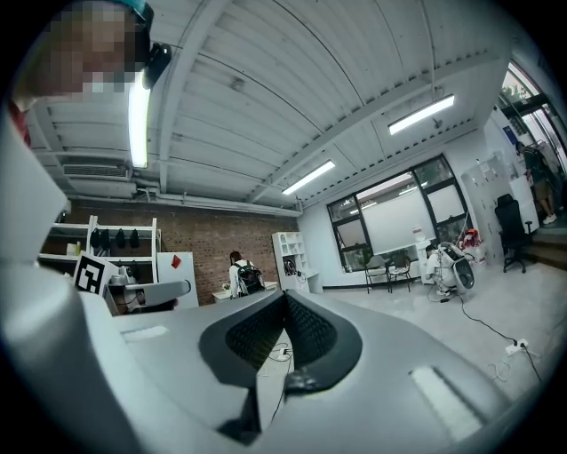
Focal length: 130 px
Along the camera's viewing axis, the spot at pixel (308, 279) is three hundred sixty-three centimetres out.
Relative to the camera, the spot at pixel (355, 179) sits at a depth of three hundred four centimetres.
In the depth comparison of the spot at pixel (211, 259) and the spot at pixel (317, 178), the closer one is the spot at pixel (211, 259).
The estimated depth of the spot at pixel (217, 183) from the camera is two hundred forty-nine centimetres.
Along the depth axis, the spot at pixel (272, 198) lies beyond the spot at pixel (211, 128) by two hundred thirty centimetres.
Measured in 3D, the distance from the spot at pixel (217, 183) to the spot at pixel (211, 128) is one hundred twenty-nine centimetres.
